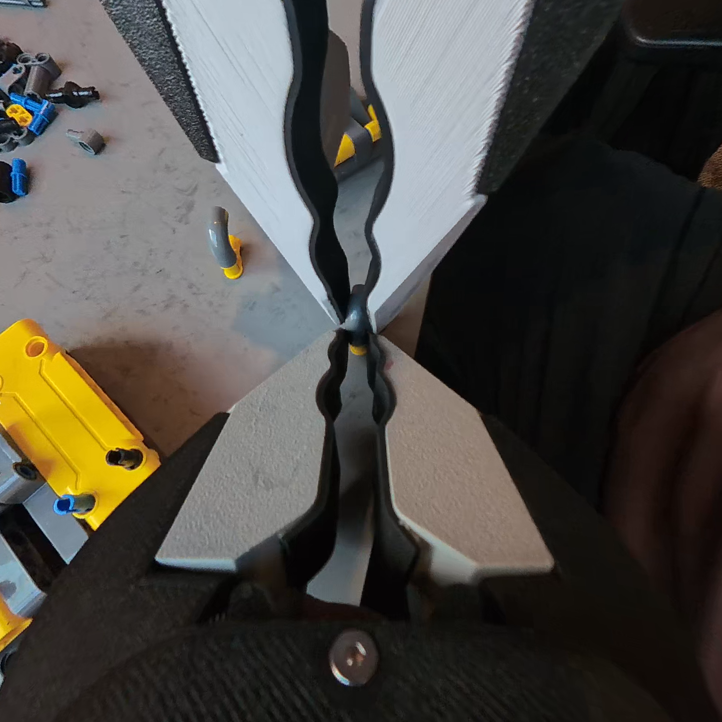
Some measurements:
I want to know how far the spot at (256,216) is from the camera. I need it in mm.

106 mm

Not the pixel distance, the real one: how far is the spot at (9,473) from the spot at (118,553)? I need it in mm.

64 mm

Give the depth of the spot at (9,473) relative to the camera. I need it in mm.

102 mm

Quick one: the spot at (118,553) or the spot at (18,355), which is farther out from the camera?

the spot at (18,355)

Could you tell me how far apart the spot at (567,434) and the spot at (256,216) really are? I need it in mm.

216 mm

